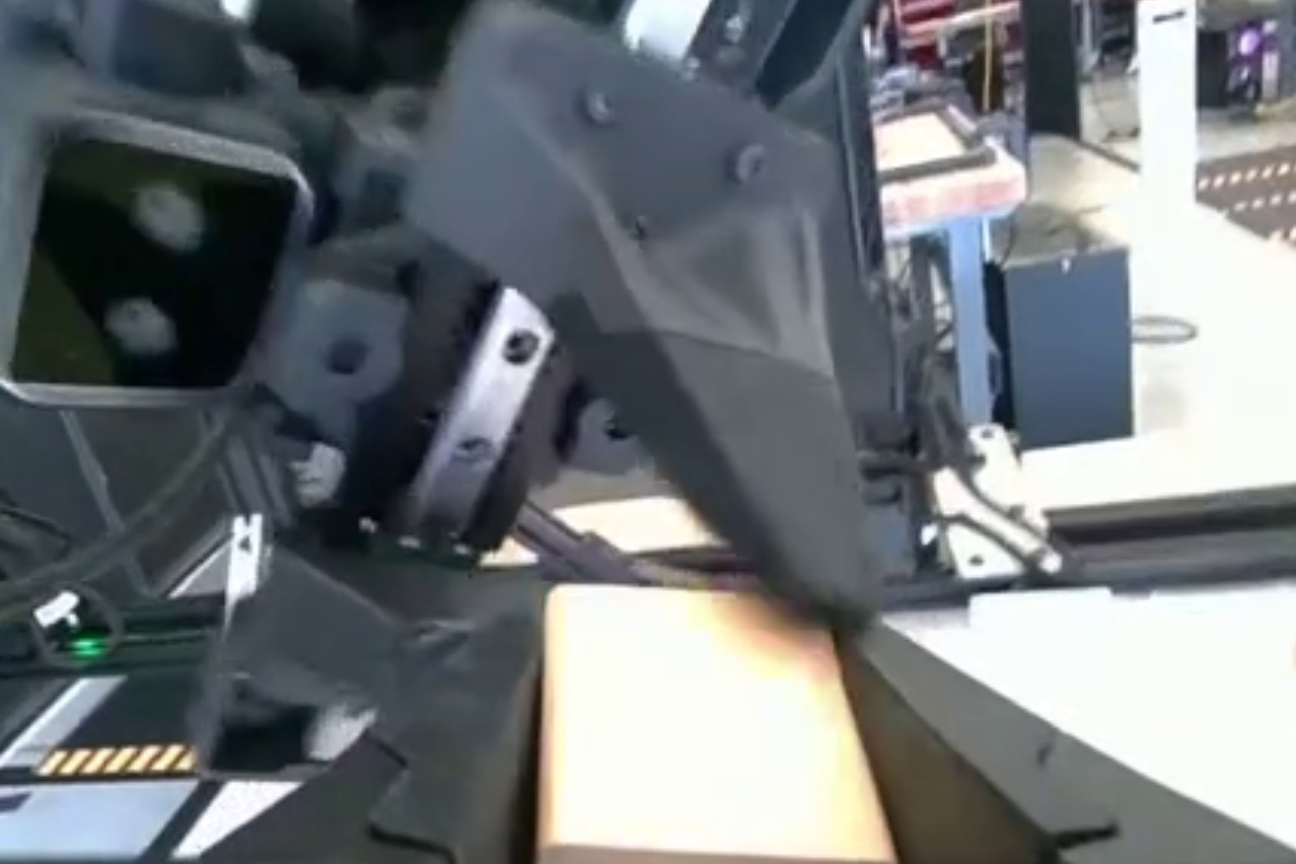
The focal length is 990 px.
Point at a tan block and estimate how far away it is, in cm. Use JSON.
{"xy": [704, 816], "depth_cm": 7.8}
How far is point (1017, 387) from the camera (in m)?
1.76
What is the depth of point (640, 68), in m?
0.12
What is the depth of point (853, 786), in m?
0.08
